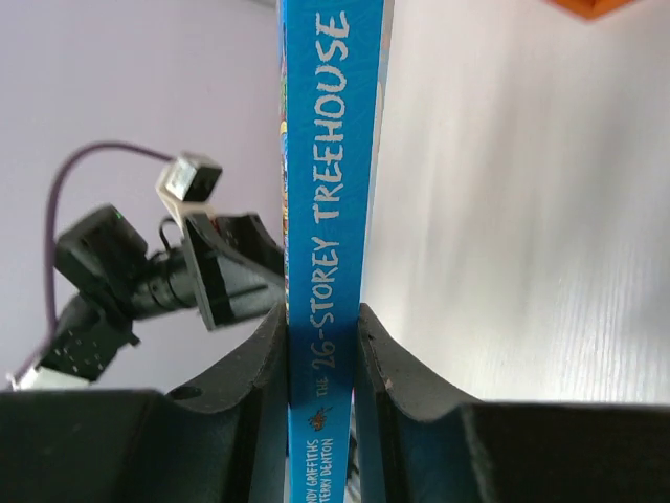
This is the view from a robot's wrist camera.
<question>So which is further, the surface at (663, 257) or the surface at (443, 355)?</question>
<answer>the surface at (443, 355)</answer>
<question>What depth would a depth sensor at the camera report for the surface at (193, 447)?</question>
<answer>46 mm</answer>
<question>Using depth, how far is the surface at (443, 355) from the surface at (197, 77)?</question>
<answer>703 mm</answer>
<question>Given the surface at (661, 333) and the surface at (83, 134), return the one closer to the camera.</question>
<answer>the surface at (661, 333)</answer>
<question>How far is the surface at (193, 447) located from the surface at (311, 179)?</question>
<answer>68 mm</answer>
